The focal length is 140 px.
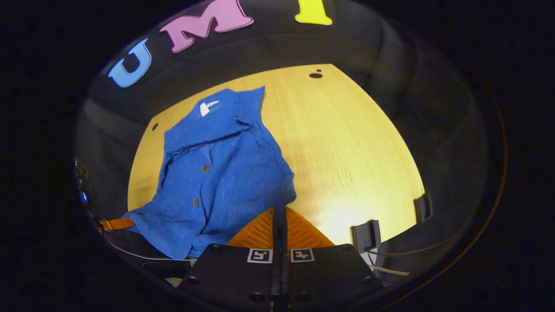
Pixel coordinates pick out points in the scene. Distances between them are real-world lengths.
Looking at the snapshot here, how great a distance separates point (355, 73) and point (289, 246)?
0.899 meters

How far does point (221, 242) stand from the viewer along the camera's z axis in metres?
0.210

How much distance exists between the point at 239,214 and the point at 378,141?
37.3 centimetres

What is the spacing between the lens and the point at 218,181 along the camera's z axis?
293 mm

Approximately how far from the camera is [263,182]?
0.904 ft

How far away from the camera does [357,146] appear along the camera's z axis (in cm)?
28.3

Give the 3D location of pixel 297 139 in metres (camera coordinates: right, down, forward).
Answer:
(0.043, -0.052, 0.318)

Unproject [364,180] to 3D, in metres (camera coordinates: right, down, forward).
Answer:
(0.177, 0.050, 0.244)

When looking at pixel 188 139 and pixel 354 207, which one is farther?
pixel 188 139

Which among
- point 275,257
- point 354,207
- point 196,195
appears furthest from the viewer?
point 196,195

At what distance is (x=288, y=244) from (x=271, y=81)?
585mm

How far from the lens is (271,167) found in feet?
0.935

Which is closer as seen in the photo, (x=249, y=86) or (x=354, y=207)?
(x=354, y=207)

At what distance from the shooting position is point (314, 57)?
1.557 ft

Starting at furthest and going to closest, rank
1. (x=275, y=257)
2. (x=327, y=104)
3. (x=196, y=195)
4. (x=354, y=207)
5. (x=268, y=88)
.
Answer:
(x=268, y=88) → (x=327, y=104) → (x=196, y=195) → (x=354, y=207) → (x=275, y=257)

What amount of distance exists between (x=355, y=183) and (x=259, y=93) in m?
0.393

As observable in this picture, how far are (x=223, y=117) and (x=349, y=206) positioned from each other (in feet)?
1.415

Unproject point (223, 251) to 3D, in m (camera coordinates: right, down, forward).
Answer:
(-0.033, 0.064, 0.062)

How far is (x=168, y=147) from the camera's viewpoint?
376 millimetres

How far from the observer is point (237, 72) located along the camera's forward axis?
1.697ft

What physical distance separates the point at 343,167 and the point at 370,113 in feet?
0.731

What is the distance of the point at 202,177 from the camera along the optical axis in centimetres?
31.0
